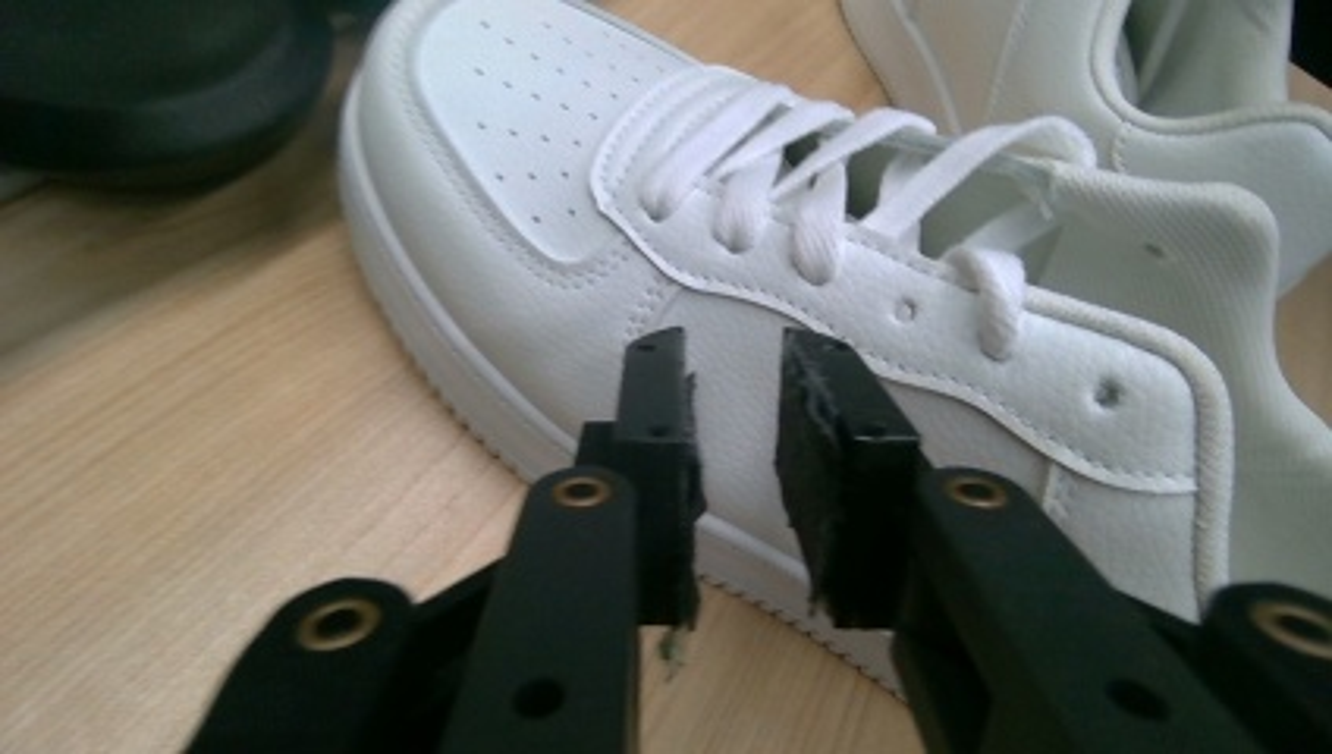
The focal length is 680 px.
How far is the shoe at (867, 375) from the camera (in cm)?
13.3
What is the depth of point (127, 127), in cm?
14.1
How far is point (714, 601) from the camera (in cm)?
16.8
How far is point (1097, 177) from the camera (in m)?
0.123
